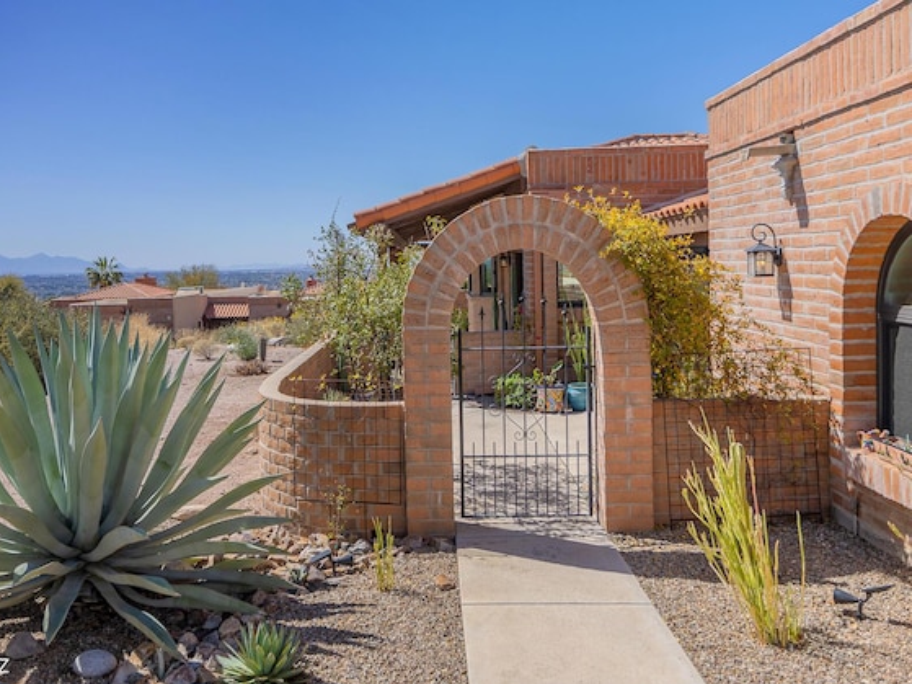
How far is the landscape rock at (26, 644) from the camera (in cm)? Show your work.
Endpoints: (2, 653), (42, 642)
Physical size ≈ 23.0 cm
Size in pixels = sqrt((42 - 2)^2 + (653 - 642)^2) = 41 px
Focal length ≈ 800 px
Distance from the camera = focal length * physical size / size in pixels = 800 * 23.0 / 41 = 448.8 cm
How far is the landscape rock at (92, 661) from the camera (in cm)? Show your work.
Endpoints: (72, 665), (117, 662)
Physical size ≈ 24.4 cm
Size in pixels = sqrt((117 - 72)^2 + (665 - 662)^2) = 45 px
Distance from the camera = focal length * physical size / size in pixels = 800 * 24.4 / 45 = 433.8 cm
